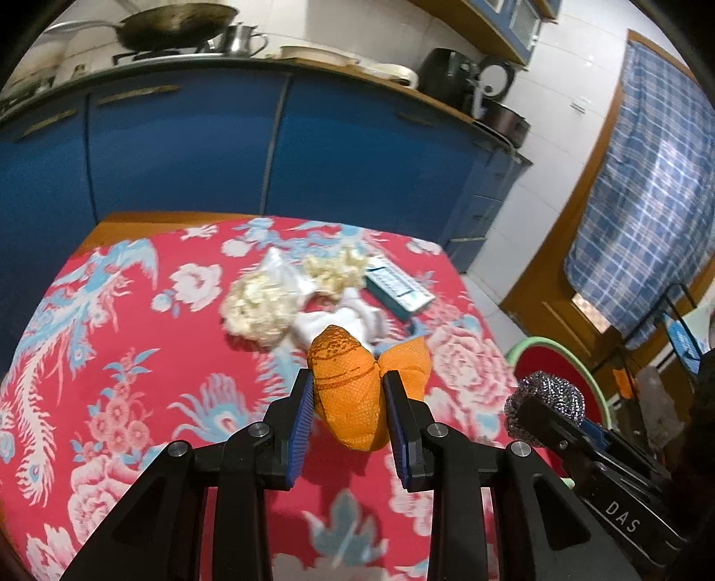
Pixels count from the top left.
The red flowered tablecloth located at (133, 357) and the spot at pixel (524, 354): which is further from the camera? -> spot at pixel (524, 354)
Along the viewing direction, how far away is the spot at pixel (421, 367) in mm? Number only. -> 137
Looking from the camera, how much further away is the spot at pixel (164, 225) than the crumpled orange wrapper located at (349, 384) in mm? Number only. -> 201
Is the spot at pixel (290, 381) nearer the camera than the spot at pixel (329, 168), or is it the reverse? -> spot at pixel (290, 381)
